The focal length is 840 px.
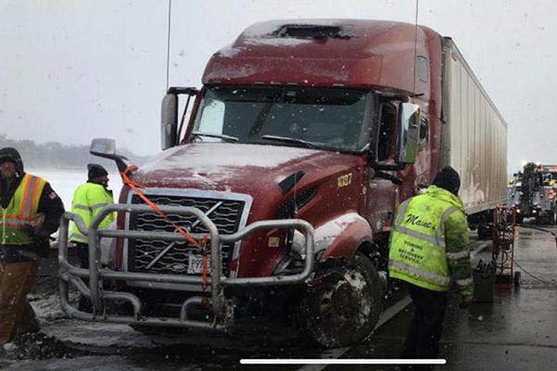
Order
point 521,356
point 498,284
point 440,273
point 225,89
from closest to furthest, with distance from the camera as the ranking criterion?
point 440,273
point 521,356
point 225,89
point 498,284

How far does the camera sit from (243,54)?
30.7 ft

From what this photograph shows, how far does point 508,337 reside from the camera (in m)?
8.66

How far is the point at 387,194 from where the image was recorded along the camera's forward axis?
916cm

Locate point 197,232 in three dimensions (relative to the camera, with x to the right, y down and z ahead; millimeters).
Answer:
(-661, 381, 6836)

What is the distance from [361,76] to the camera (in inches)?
347

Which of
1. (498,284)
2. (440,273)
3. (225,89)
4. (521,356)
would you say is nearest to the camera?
(440,273)

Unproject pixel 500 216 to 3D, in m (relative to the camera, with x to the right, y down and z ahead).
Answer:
(4.93, 0.69, 18.62)

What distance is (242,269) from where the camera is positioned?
685 cm

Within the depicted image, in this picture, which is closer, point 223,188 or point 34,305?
point 223,188

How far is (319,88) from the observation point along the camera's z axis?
29.2 ft

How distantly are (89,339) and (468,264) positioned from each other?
392 cm

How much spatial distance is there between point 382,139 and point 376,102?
0.39m

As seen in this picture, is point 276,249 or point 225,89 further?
point 225,89

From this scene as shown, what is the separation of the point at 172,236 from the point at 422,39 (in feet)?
17.7

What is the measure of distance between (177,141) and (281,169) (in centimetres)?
236

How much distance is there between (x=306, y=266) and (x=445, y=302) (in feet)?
3.64

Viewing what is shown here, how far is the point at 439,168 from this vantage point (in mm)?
11141

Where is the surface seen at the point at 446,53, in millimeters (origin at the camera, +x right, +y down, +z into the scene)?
(2315, -1827, 11609)

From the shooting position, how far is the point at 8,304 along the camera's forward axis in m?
7.77

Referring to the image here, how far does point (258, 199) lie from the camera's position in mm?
6957

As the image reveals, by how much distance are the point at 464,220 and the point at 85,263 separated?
213 inches

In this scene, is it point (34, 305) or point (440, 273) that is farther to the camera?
point (34, 305)
